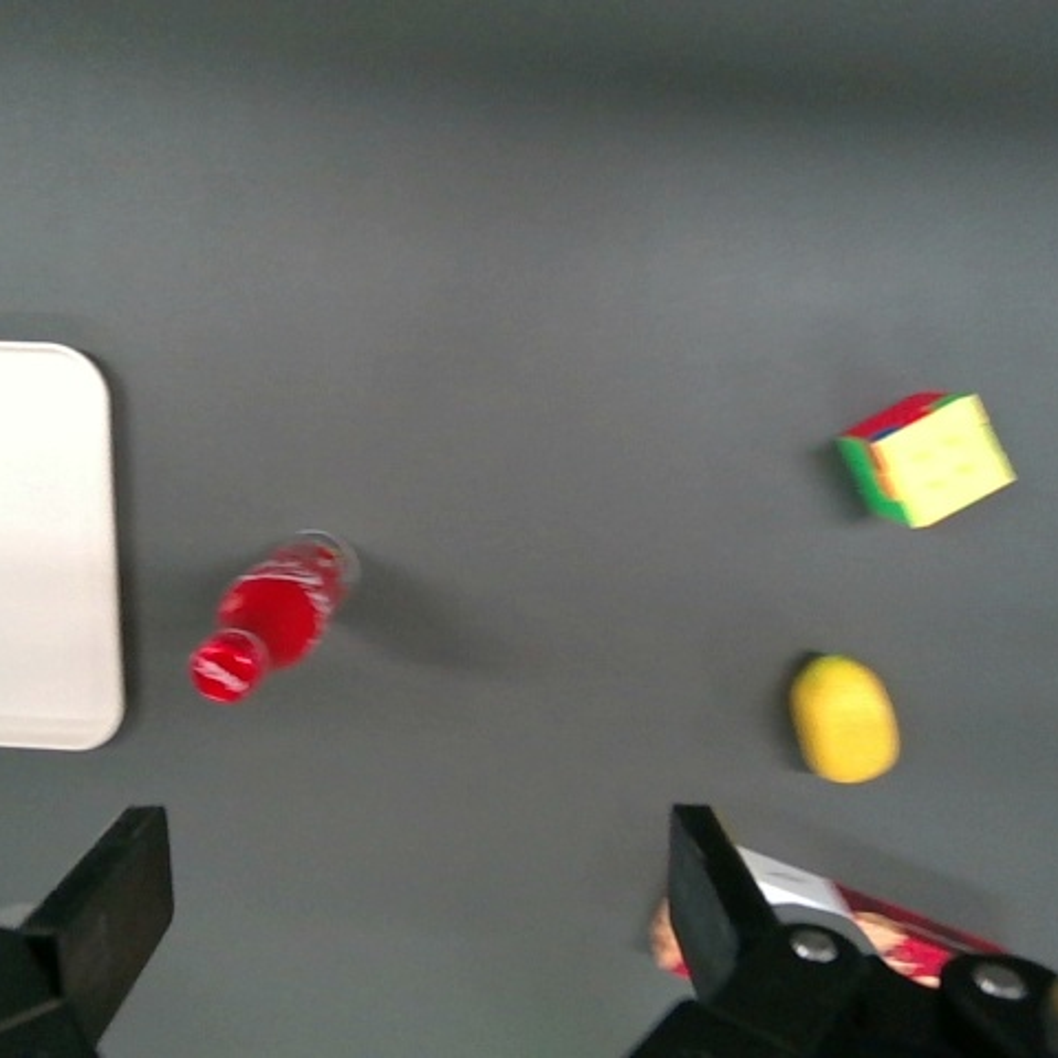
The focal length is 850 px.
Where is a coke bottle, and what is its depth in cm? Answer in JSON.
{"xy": [274, 611], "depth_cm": 42.1}
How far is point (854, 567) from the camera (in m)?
0.54
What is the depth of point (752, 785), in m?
0.57
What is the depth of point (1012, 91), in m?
0.49
